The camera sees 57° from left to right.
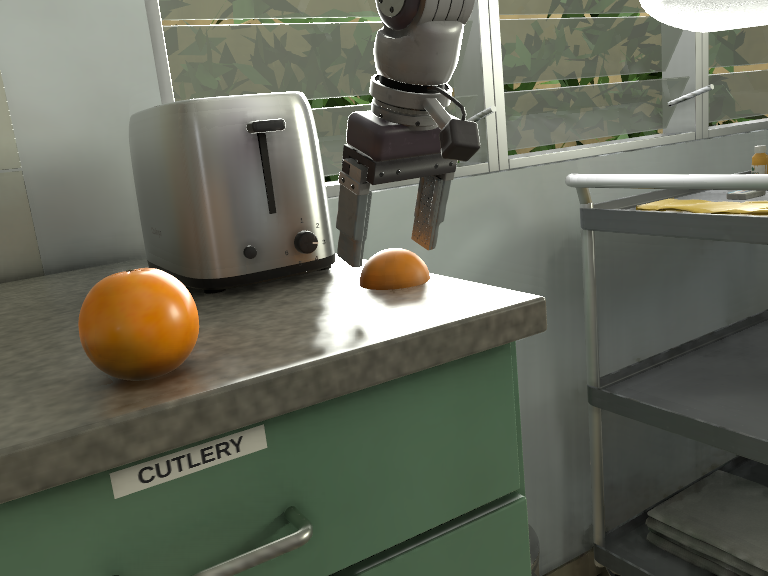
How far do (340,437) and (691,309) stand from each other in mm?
1407

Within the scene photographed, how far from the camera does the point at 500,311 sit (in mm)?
543

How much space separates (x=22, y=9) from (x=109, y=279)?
24.38 inches

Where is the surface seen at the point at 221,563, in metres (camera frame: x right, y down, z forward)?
(-0.100, 0.170, 0.436)

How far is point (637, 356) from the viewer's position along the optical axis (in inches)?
63.20

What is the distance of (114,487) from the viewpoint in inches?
16.84

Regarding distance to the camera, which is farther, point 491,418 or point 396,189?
point 396,189

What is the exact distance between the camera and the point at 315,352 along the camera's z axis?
483 millimetres

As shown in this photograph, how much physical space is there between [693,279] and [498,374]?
1.272m

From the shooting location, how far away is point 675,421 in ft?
4.014

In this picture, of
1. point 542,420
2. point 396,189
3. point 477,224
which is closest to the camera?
point 396,189

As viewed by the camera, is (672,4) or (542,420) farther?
(542,420)

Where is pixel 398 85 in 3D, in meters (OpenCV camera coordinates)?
(0.012, -0.165, 0.575)

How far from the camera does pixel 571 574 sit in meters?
1.578

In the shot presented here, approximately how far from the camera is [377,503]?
533 millimetres

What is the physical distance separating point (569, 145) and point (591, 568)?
11.606ft

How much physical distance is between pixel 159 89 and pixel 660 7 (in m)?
0.874

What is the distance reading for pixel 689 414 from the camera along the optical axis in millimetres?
1259

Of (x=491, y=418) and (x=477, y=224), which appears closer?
(x=491, y=418)

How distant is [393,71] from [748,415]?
99.8cm

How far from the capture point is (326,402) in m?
0.498

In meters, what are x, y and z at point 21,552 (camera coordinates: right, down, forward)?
(-0.209, 0.152, 0.405)

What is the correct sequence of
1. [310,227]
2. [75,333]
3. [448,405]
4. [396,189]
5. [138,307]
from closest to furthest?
1. [138,307]
2. [448,405]
3. [75,333]
4. [310,227]
5. [396,189]
